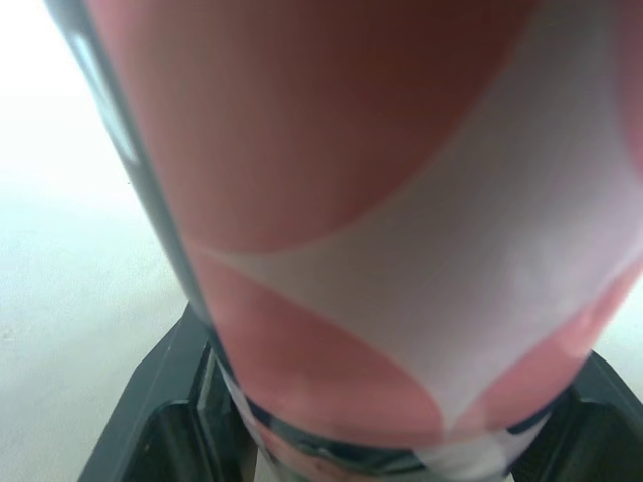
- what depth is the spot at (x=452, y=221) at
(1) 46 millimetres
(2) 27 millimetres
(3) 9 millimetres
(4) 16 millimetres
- (1) 46 millimetres
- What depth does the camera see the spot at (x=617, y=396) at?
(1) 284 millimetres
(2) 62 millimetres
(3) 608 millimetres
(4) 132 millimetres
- (2) 62 millimetres
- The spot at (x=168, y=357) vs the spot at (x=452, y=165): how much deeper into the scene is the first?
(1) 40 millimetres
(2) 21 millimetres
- (2) 21 millimetres
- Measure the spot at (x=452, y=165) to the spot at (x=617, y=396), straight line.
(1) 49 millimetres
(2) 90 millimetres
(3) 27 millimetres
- (1) 49 millimetres
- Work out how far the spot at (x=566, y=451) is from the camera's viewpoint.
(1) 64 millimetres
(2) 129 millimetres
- (1) 64 millimetres
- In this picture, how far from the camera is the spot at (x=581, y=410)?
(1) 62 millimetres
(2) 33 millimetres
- (1) 62 millimetres
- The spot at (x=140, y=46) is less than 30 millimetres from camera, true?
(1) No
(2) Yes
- (1) No
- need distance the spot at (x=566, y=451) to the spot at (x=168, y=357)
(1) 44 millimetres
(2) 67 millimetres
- (2) 67 millimetres
